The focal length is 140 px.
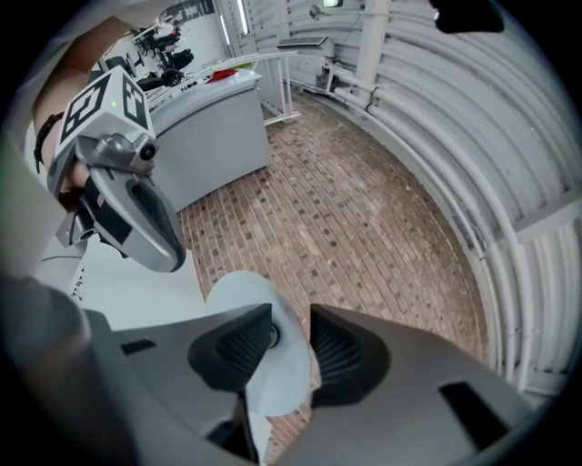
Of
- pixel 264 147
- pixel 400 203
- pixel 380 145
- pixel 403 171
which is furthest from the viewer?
pixel 380 145

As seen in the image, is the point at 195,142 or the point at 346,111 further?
the point at 346,111

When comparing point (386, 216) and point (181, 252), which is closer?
point (181, 252)

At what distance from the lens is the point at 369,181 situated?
87.3cm

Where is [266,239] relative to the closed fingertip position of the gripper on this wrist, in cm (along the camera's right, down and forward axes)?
(-13.7, -2.1, 66.8)

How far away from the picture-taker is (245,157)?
2.443 feet

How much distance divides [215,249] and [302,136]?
1159 millimetres

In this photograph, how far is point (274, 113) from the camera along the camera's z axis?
1133 mm

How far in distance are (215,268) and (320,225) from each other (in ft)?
2.206

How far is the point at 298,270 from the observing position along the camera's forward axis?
27.87 inches

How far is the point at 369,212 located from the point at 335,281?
48.2cm

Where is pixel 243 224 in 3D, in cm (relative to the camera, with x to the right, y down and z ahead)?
(-30.0, -6.1, 81.5)

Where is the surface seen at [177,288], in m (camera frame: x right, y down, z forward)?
(-0.564, 0.271, 0.536)

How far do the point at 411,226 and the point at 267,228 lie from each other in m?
0.944

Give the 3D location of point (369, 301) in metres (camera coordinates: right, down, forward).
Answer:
(0.412, 0.358, 0.629)

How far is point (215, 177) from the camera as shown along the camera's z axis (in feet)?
2.491

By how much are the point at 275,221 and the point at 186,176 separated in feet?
1.943

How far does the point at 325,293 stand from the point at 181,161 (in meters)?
1.015

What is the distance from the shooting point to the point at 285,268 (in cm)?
71.6

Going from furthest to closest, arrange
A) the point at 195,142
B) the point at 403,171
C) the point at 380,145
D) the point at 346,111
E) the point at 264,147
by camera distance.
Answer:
the point at 346,111 > the point at 380,145 > the point at 403,171 > the point at 264,147 > the point at 195,142

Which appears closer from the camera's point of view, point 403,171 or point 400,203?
point 400,203

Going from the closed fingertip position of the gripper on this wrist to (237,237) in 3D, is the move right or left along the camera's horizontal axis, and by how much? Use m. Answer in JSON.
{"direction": "left", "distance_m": 0.318}

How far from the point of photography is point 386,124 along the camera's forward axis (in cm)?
82.7

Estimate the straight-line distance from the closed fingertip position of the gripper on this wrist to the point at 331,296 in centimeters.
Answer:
64.4

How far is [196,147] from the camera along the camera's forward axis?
539mm

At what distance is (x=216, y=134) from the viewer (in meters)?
0.535

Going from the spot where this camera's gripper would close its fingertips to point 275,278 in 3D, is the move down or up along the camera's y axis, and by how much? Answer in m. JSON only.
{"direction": "down", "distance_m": 0.183}
